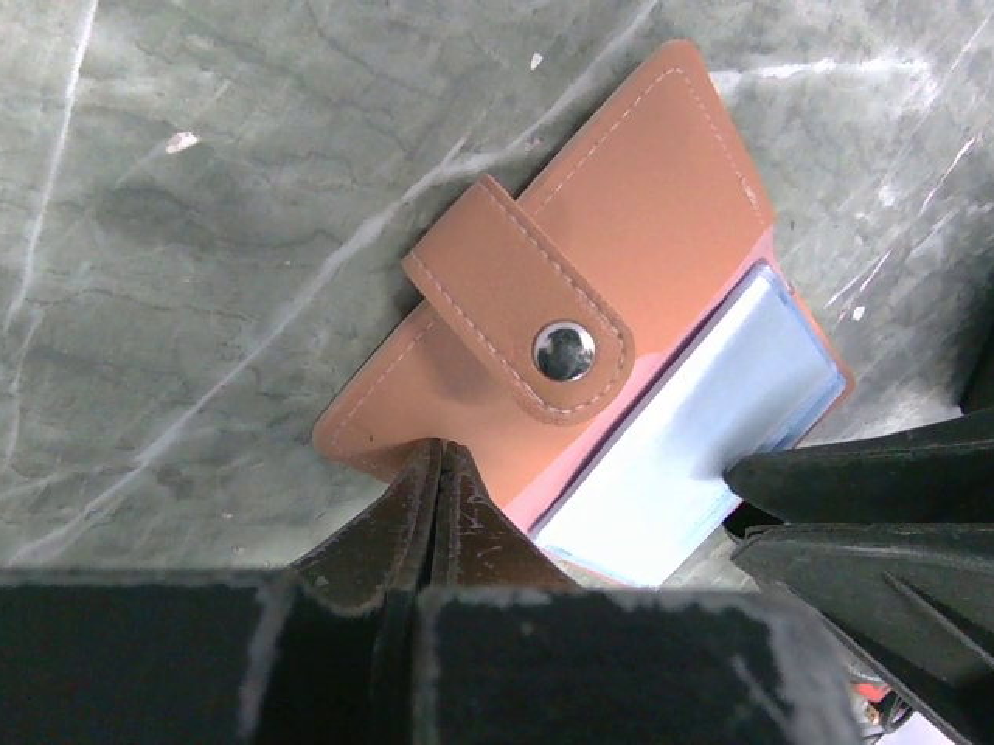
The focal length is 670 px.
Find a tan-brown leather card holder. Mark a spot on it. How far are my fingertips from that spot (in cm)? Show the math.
Where the fingertips would meet: pixel (445, 455), depth ~ 14.9 cm
Tan-brown leather card holder: pixel (614, 252), depth ~ 14.2 cm
Ahead = object depth - fingertip depth = 14.2 - 14.9 = -0.7 cm
Right of the fingertips ~ 3.6 cm
Down from the fingertips ~ -4.4 cm
Straight-line distance = sqrt(ahead**2 + right**2 + down**2) = sqrt((-0.7)**2 + 3.6**2 + (-4.4)**2) = 5.7 cm
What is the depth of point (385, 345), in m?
0.13
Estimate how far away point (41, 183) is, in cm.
9.1
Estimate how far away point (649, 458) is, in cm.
19.0
